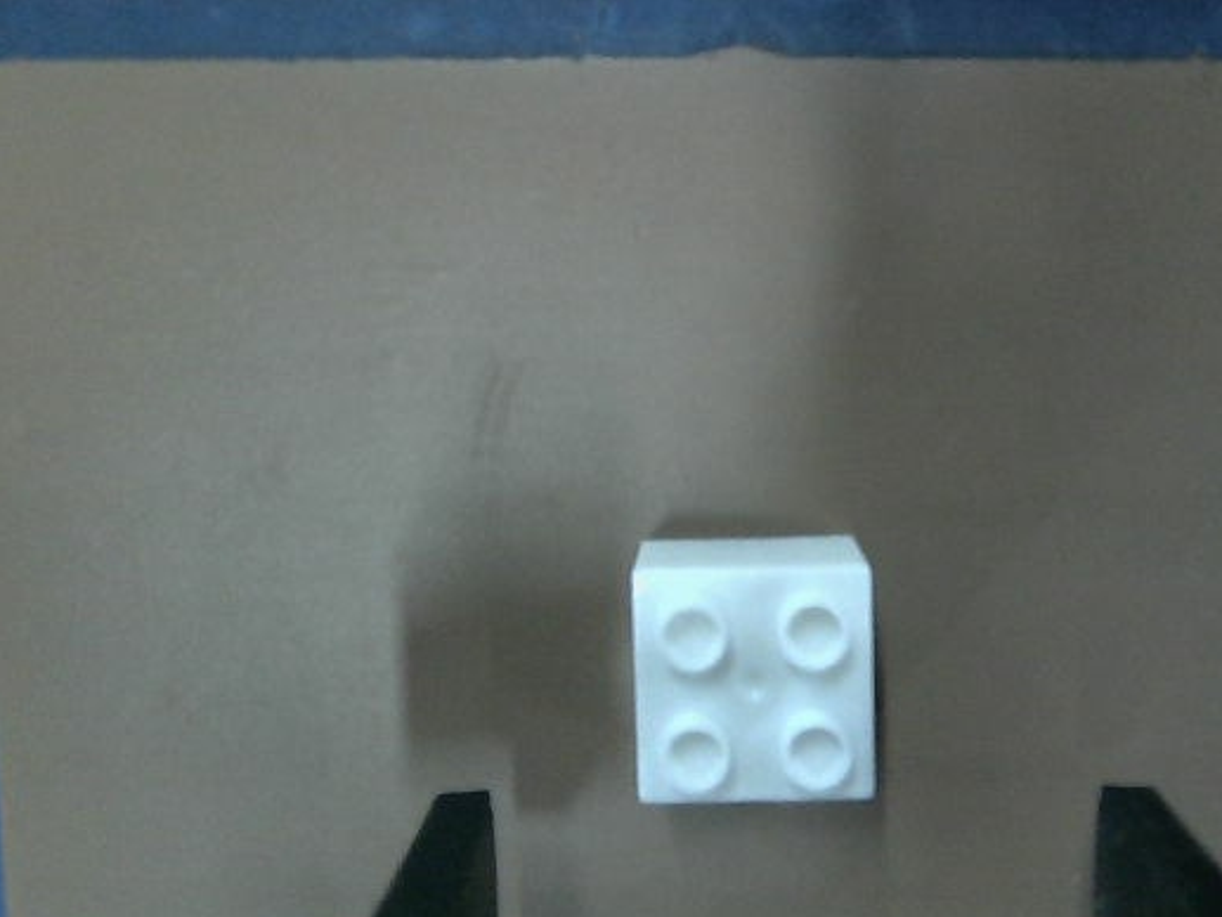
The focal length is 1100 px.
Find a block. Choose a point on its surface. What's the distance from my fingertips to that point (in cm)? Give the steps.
Where the fingertips would meet: at (802, 811), depth ≈ 16.0 cm
Block: at (750, 627), depth ≈ 15.0 cm
Forward = object depth - fingertip depth = 15.0 - 16.0 = -1.0 cm
Right of the fingertips ≈ -0.8 cm
Down from the fingertips ≈ -2.9 cm
Total distance = √(forward² + right² + down²) = √((-1.0)² + (-0.8)² + (-2.9)²) = 3.2 cm
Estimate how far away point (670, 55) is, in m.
0.161
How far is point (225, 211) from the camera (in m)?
0.162
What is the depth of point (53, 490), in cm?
16.6
